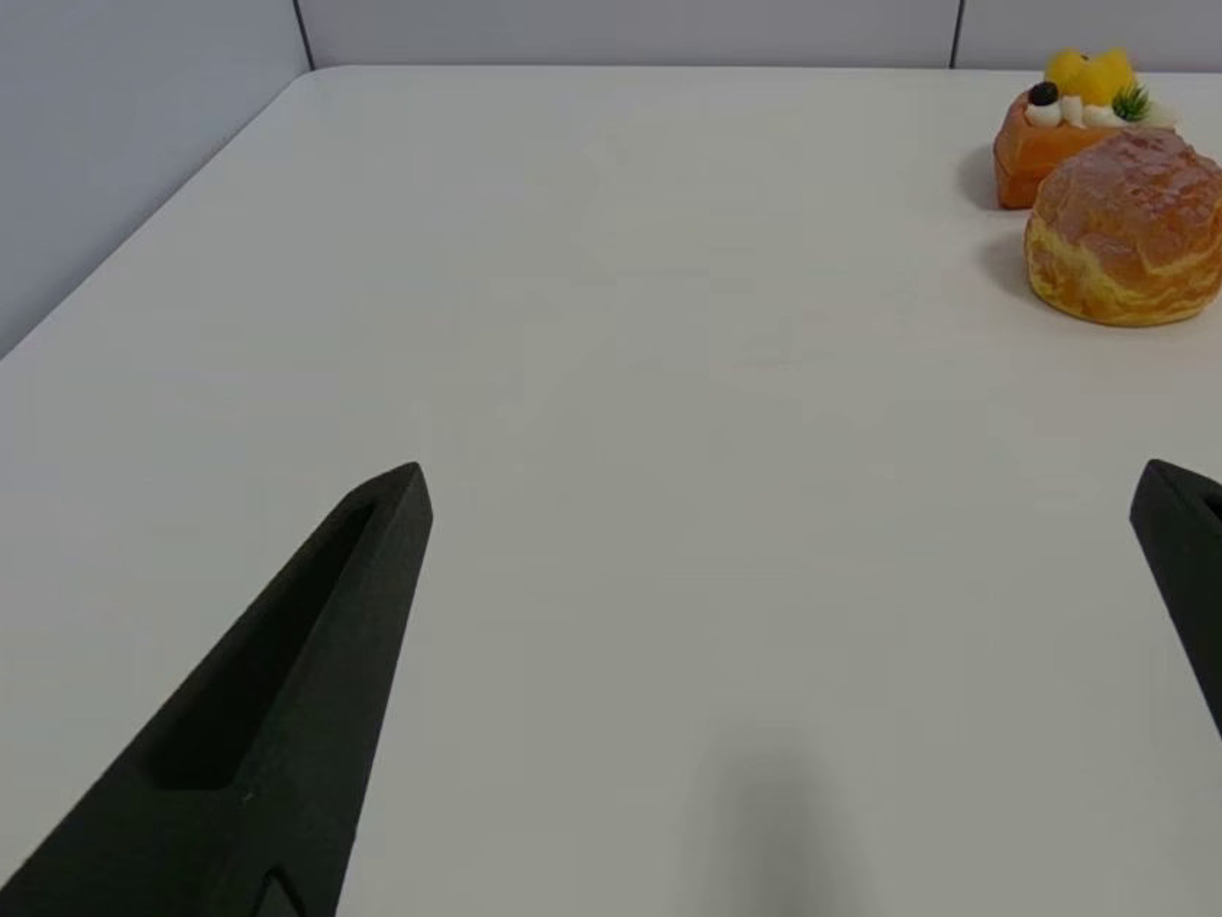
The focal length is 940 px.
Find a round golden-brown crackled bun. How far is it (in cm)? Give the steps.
Position in the image: (1131, 226)
Opposite edges: (1114, 323), (1146, 127)
Apparent size = √((1146 − 1114)² + (323 − 127)²) = 199 px
Actual size ≈ 7.0 cm
Depth = focal length × actual size / apparent size = 940 × 7.0 / 199 = 33.1 cm
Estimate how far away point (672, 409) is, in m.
0.310
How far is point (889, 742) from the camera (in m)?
0.215
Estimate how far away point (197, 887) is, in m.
0.065
